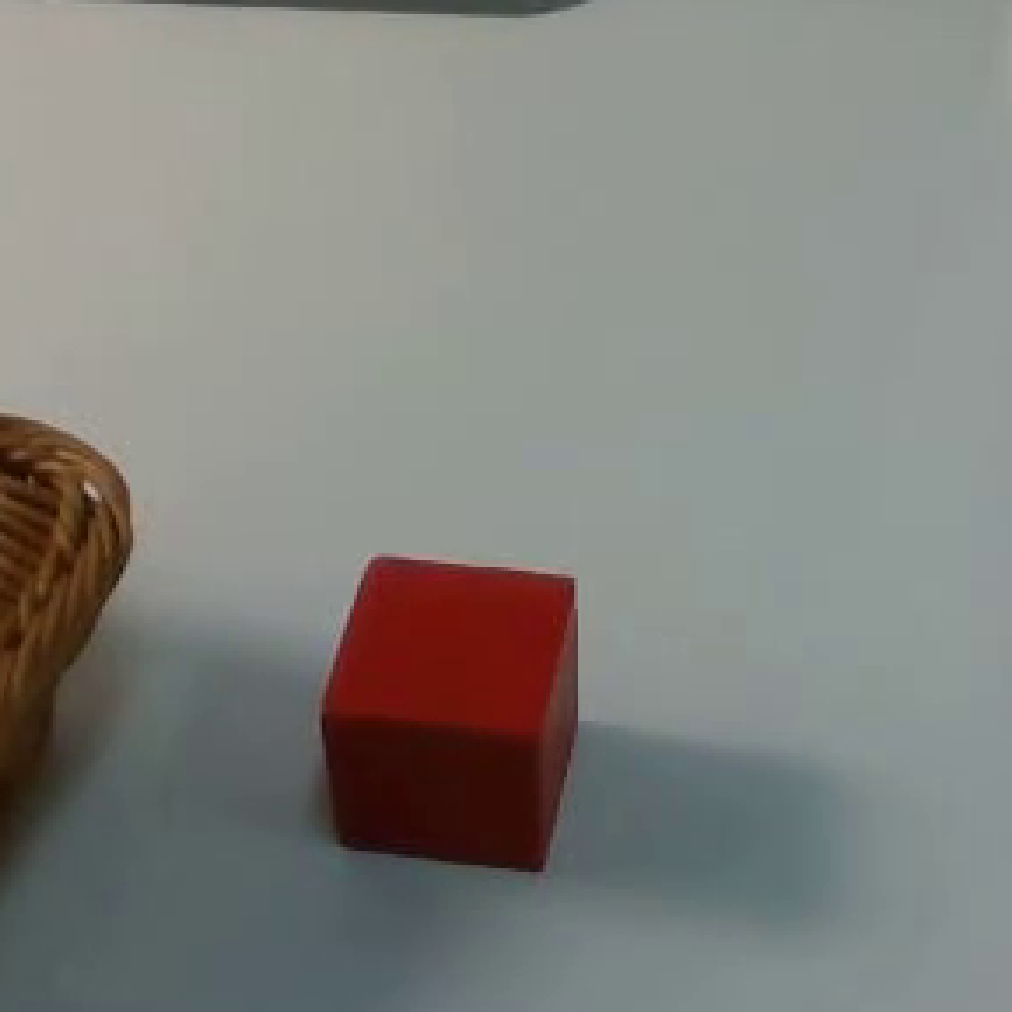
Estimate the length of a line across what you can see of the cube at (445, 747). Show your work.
Real size: about 6.9 cm
Opposite edges: (431, 860), (468, 565)
Size in pixels = sqrt((468 - 431)^2 + (860 - 565)^2) = 297 px
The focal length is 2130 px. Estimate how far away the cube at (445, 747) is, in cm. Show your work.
Depth = focal length * real size / size in pixels = 2130 * 6.9 / 297 = 49.5 cm
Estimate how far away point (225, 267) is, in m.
0.647
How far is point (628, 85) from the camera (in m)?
0.708
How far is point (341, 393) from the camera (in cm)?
60.9
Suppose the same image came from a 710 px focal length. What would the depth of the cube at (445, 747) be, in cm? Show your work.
Depth = focal length * real size / size in pixels = 710 * 6.9 / 297 = 16.5 cm
